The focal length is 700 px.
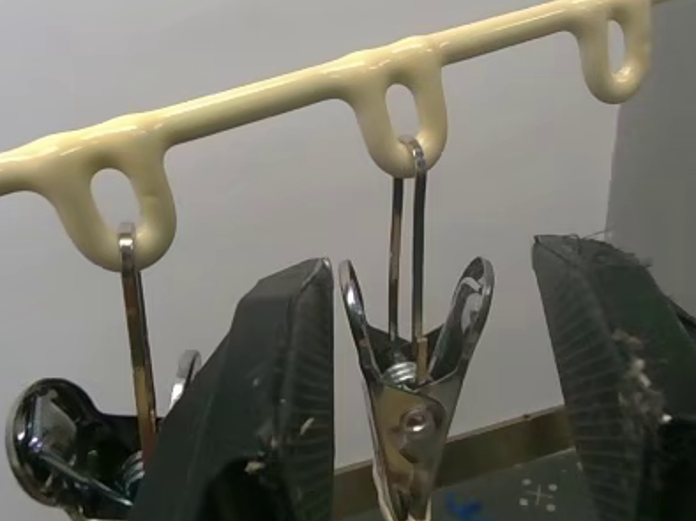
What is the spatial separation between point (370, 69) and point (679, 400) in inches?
2.67

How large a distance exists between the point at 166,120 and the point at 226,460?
2.49 inches

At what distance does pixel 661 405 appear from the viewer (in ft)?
0.21

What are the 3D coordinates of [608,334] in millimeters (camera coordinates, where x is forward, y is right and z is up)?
(73, 28, -8)

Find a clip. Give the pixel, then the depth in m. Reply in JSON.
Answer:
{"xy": [417, 394], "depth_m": 0.124}

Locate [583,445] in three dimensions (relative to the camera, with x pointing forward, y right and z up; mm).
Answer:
(81, 28, -22)

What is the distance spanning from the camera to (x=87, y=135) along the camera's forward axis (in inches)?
4.25

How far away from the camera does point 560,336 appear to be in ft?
0.30

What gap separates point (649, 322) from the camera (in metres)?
0.07

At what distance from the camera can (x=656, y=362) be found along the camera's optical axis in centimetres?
6.9

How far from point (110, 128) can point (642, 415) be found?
0.09 meters

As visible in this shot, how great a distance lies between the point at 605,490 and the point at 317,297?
0.147 ft

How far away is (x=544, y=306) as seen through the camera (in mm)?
102

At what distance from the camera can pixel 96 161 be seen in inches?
4.30

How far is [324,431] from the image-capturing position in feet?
0.27
